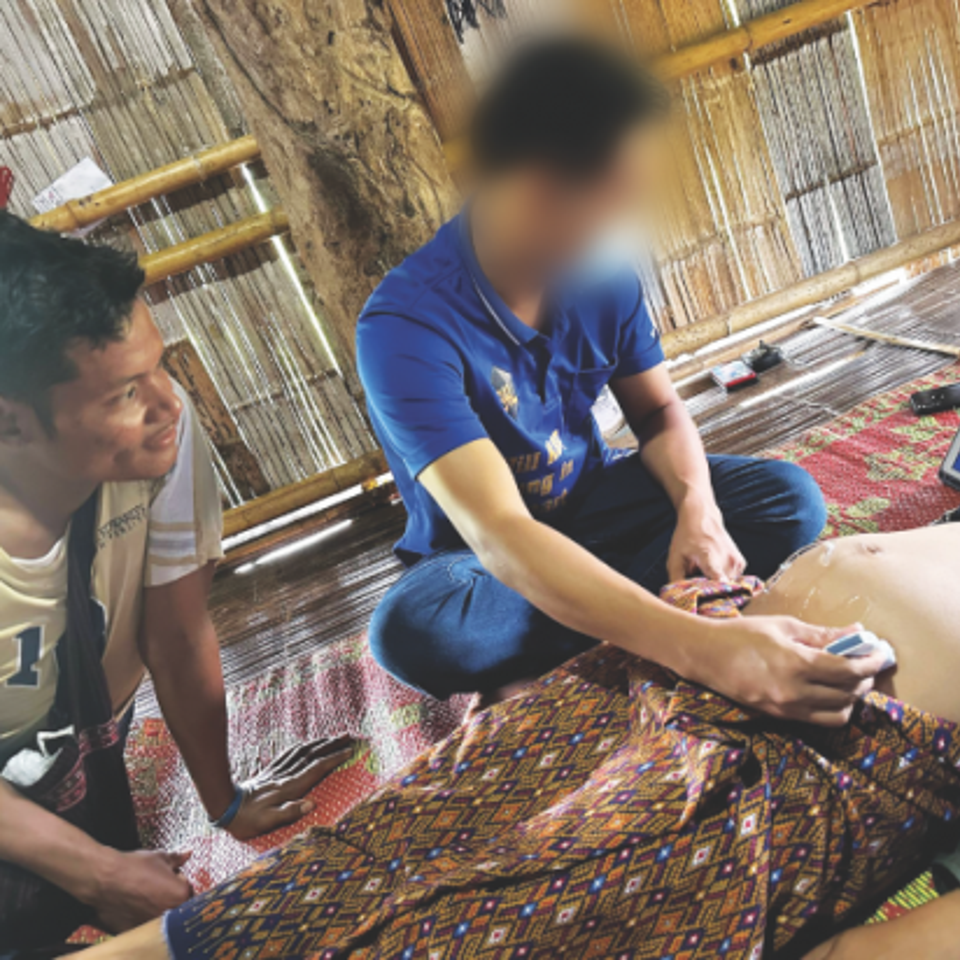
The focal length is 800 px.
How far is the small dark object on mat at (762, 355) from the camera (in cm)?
260.5
